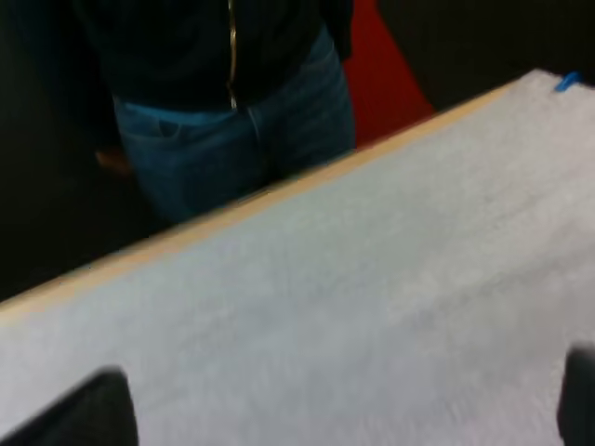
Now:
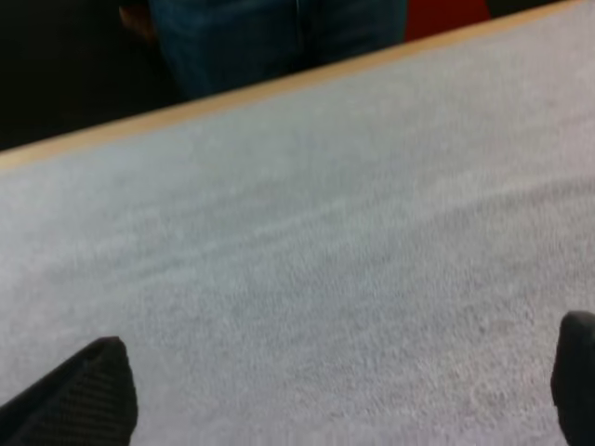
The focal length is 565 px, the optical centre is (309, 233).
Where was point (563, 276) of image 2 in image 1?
[517, 362]
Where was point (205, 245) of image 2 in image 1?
[209, 371]
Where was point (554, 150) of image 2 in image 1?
[495, 243]
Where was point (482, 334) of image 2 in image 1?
[457, 424]
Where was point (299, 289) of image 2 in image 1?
[297, 403]
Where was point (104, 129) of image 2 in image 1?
[100, 267]
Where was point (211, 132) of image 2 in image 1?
[198, 258]
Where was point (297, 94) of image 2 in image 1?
[270, 212]
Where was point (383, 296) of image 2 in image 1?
[370, 401]
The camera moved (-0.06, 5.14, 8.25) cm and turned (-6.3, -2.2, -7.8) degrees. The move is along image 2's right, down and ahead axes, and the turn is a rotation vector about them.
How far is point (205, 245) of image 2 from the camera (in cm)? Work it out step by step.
Match in image 1: (209, 371)
Lens distortion: small
Without the rotation = (209, 371) rotated by (6.3, 2.2, 7.8) degrees = (220, 293)
Disparity in y = 293 - 245 = 48 px
Pixels from centre = 293 - 233 = 60 px
Depth = (focal length · move down - pixels from centre · move ahead) / disparity = (565 · 5.14 - 60 · 8.25) / 48 = (2904.1 - 495) / 48 = 2409.1 / 48 = 50.2 cm
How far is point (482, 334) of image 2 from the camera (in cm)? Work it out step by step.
Match in image 1: (457, 424)
Lens distortion: small
Without the rotation = (457, 424) rotated by (6.3, 2.2, 7.8) degrees = (453, 378)
Disparity in y = 378 - 334 = 44 px
Pixels from centre = 378 - 233 = 145 px
Depth = (focal length · move down - pixels from centre · move ahead) / disparity = (565 · 5.14 - 145 · 8.25) / 44 = (2904.1 - 1196.25) / 44 = 1707.85 / 44 = 38.8 cm
